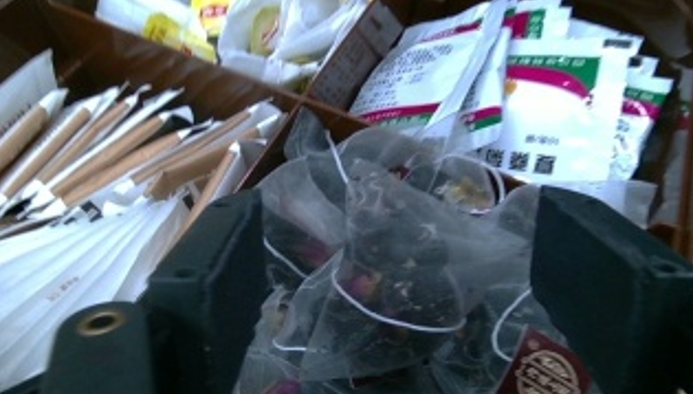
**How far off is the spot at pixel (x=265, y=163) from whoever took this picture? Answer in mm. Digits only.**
161

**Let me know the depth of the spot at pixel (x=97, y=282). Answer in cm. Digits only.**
13.7

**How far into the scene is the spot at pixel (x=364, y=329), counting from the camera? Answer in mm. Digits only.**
121

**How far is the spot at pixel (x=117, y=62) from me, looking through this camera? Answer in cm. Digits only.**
19.8

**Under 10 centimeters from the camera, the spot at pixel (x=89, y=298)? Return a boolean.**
False

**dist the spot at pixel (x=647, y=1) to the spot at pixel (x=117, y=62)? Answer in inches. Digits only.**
8.9

